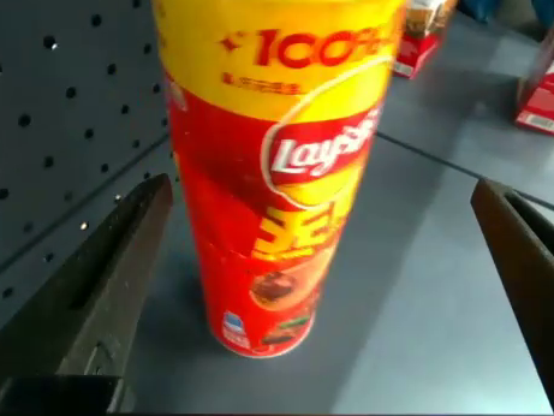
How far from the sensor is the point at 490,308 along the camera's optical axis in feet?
0.807

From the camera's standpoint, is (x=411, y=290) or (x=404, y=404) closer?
(x=404, y=404)

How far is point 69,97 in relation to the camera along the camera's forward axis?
185mm

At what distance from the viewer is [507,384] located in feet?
0.709

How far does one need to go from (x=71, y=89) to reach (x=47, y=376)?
157 mm

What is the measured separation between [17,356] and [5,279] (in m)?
0.156

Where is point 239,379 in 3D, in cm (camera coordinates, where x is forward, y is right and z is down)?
(21.6, -2.0, 9.4)

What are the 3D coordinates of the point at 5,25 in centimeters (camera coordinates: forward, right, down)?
(14.8, -10.0, -6.7)

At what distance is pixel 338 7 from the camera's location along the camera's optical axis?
7.8 cm

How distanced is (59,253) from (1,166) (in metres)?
0.064

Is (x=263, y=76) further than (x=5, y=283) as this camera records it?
No

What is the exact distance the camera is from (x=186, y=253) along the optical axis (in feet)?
0.880

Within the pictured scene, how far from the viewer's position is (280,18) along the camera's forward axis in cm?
7.8

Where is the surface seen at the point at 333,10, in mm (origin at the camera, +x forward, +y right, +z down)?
(78, 11, -40)

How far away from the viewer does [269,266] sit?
146 mm

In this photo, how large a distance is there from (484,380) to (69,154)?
0.254 m

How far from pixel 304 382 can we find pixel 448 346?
9.0 centimetres

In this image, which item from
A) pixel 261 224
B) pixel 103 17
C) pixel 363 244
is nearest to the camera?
pixel 261 224

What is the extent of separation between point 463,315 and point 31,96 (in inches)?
10.23

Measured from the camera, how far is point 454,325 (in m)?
0.238

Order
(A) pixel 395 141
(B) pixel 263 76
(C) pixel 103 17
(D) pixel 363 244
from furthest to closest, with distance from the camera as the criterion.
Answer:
(A) pixel 395 141, (D) pixel 363 244, (C) pixel 103 17, (B) pixel 263 76

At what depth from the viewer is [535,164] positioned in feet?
1.103

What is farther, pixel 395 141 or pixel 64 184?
pixel 395 141
